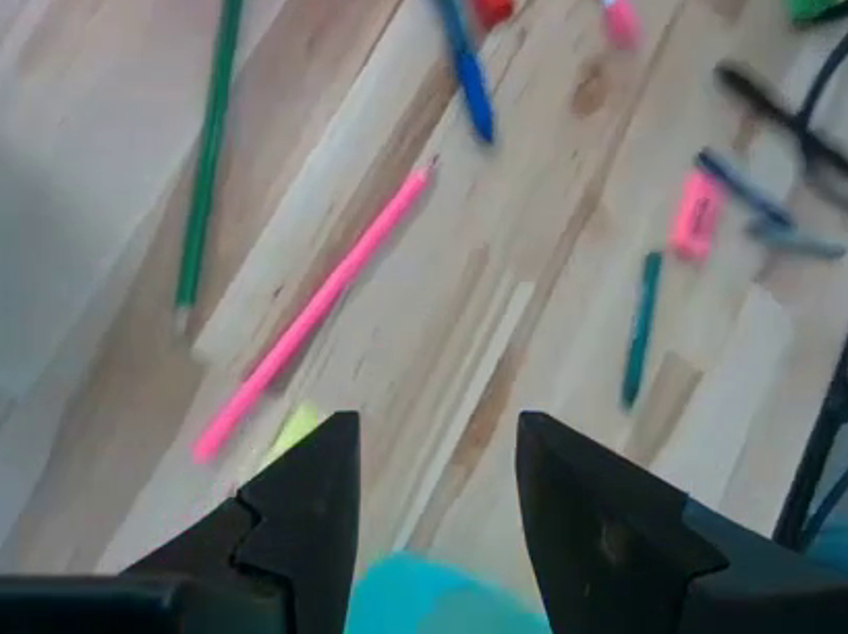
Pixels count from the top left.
Operator: In the displayed image, does the green pencil at (208,127) lie down or up relative to the pink pencil at (318,307)?
Robot: Up.
Operator: Which way, right or left, should the green pencil at (208,127) be shifted to be centred horizontally in the image?
Robot: Right.
Operator: Does a move to the right take the gripper toward the pink pencil at (318,307)?
Robot: No.
